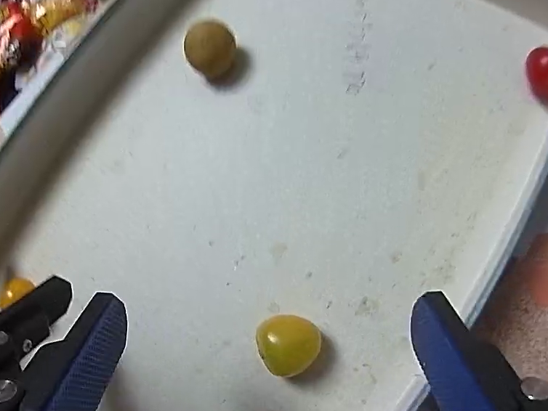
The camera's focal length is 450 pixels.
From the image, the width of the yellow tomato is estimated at 0.023 m.
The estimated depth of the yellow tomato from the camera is 0.141 m.
